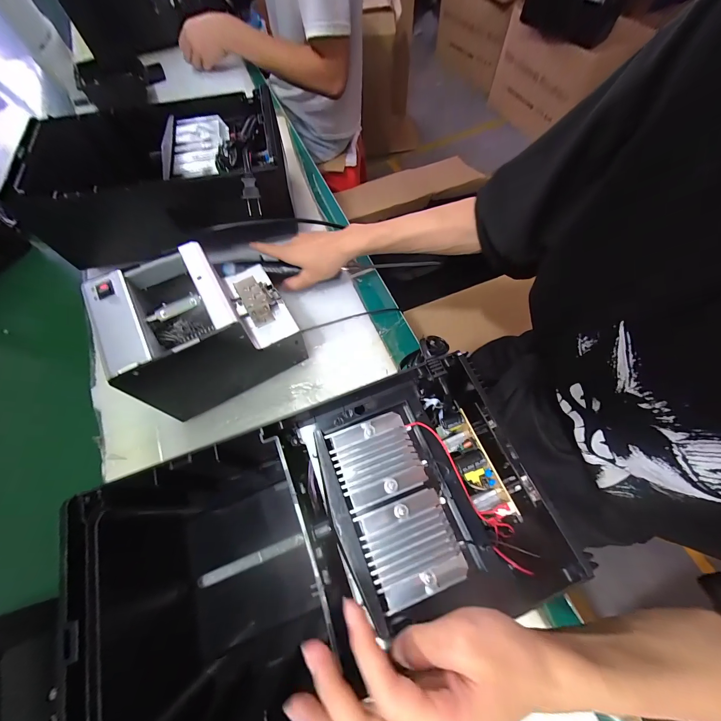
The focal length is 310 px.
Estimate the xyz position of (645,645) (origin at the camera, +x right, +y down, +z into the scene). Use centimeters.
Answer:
(20.1, 20.2, 21.7)

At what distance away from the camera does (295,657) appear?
0.956 ft

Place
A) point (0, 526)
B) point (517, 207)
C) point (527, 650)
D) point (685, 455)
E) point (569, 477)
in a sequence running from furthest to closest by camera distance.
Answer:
point (0, 526) → point (569, 477) → point (517, 207) → point (685, 455) → point (527, 650)

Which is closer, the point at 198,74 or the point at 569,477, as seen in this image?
the point at 569,477

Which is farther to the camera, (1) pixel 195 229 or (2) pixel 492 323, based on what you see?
(2) pixel 492 323

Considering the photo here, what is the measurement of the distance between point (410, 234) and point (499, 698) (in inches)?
16.50

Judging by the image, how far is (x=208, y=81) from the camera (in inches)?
30.56

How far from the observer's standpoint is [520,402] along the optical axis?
16.23 inches

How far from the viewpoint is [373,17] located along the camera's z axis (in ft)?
3.797

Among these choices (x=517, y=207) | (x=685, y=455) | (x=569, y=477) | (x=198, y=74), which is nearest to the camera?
(x=685, y=455)

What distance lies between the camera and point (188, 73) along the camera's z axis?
2.493 ft

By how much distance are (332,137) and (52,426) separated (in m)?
1.088

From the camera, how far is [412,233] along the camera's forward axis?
40.2 centimetres

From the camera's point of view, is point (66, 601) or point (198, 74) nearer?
point (66, 601)

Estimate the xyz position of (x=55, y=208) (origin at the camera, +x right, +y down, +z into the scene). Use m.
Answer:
(-0.396, -0.198, 0.400)

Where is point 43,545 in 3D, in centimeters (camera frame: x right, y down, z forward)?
(-54.3, 31.7, 52.7)

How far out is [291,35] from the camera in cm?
78.2

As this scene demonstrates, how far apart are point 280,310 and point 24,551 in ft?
1.984

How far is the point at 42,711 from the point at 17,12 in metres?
1.104

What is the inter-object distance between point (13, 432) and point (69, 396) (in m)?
0.097

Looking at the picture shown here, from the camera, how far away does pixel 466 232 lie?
39.2 cm

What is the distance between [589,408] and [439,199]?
3.150ft

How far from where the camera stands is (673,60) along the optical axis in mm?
177
